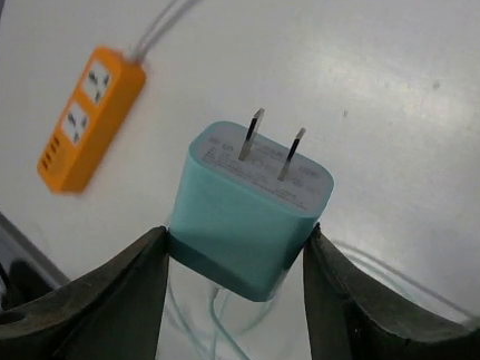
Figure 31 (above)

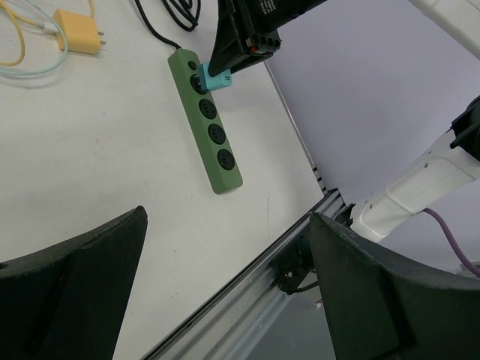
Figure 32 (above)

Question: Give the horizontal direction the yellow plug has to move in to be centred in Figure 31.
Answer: right

